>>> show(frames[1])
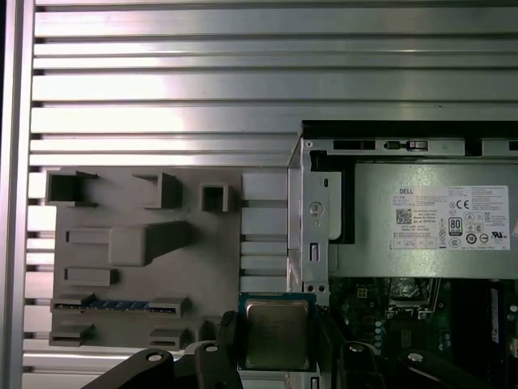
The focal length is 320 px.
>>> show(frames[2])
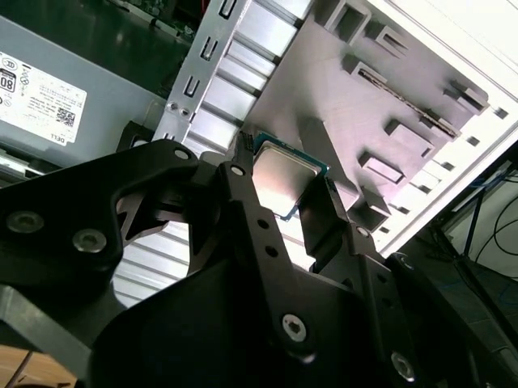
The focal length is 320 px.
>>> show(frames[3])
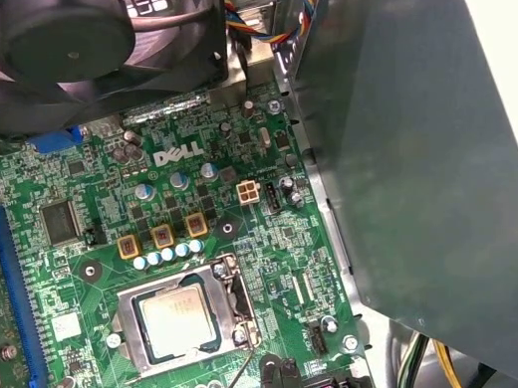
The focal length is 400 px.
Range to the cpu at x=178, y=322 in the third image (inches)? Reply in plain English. Roughly 7.6 inches from the viewpoint.
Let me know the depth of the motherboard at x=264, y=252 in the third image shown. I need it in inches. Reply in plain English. The depth is 8.2 inches.
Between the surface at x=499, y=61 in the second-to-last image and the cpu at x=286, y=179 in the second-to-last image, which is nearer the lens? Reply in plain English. The cpu at x=286, y=179 in the second-to-last image, it seems.
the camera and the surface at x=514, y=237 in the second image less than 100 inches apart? yes
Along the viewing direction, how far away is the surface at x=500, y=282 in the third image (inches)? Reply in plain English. 3.5 inches, roughly.
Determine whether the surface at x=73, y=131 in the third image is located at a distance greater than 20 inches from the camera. no
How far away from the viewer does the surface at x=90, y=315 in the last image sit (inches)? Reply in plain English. Roughly 7.8 inches.
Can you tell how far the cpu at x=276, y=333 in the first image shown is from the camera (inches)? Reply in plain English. The depth is 5.8 inches.
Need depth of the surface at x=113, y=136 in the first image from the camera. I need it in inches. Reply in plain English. Roughly 15.2 inches from the viewpoint.
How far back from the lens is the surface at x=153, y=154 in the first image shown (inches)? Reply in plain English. I'd say 15.0 inches.
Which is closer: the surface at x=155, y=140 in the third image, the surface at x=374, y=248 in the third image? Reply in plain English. Going with the surface at x=374, y=248 in the third image.
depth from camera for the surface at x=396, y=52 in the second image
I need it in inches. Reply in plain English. It's roughly 11.7 inches from the lens.
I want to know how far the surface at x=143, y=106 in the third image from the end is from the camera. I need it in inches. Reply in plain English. 15.2 inches from the camera.
